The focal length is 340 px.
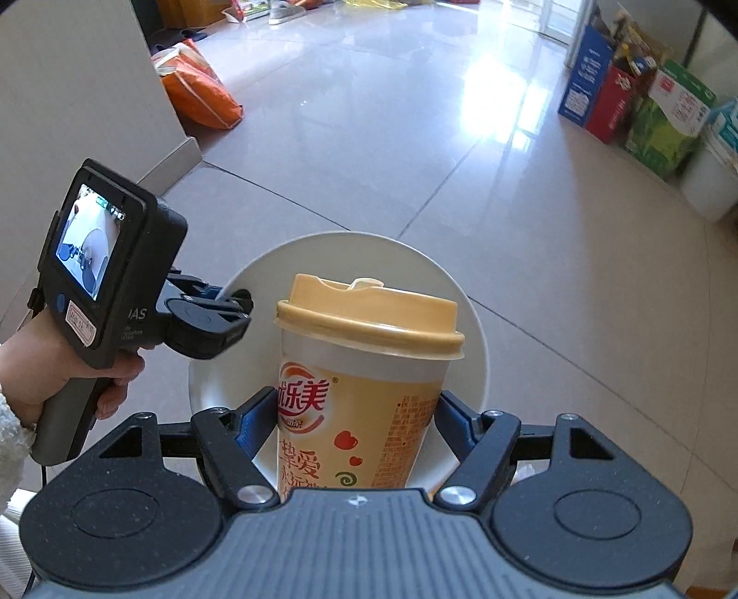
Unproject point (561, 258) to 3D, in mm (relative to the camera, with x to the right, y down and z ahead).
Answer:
(422, -118, 617)

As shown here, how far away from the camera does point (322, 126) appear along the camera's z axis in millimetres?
807

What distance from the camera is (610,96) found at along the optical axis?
67.1 centimetres

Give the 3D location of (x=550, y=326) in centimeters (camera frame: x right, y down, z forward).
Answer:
(35.0, 2.1, 55.8)

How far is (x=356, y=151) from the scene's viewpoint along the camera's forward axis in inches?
29.82

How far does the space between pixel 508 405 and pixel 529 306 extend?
0.630 feet

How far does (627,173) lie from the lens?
742mm

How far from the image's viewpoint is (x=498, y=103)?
2.821ft

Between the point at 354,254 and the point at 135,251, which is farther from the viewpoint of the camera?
the point at 354,254

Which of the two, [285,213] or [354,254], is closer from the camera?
[354,254]

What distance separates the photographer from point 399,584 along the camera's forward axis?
0.037m

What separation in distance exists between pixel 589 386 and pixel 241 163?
90.5 centimetres

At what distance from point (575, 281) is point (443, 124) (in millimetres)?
536

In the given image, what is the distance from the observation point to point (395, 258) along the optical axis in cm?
31.2

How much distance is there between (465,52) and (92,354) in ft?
5.028

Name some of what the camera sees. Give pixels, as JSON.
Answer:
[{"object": "lidded milk-tea cup", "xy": [365, 382]}]

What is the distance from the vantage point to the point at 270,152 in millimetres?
773

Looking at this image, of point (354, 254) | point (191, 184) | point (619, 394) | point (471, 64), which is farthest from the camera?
point (471, 64)
